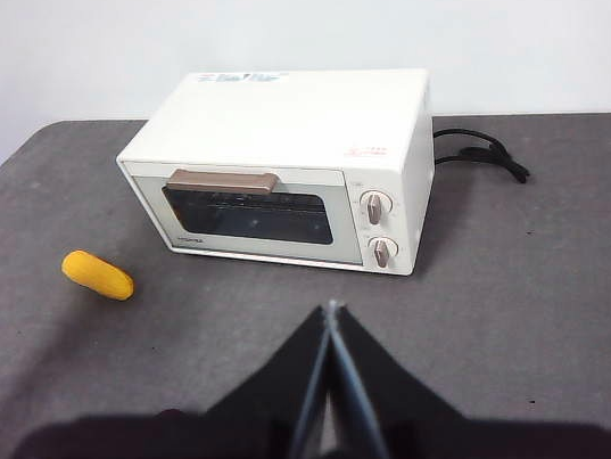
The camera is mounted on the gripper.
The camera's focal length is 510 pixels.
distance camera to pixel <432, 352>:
60 centimeters
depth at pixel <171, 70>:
101 centimeters
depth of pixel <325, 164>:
56 centimeters
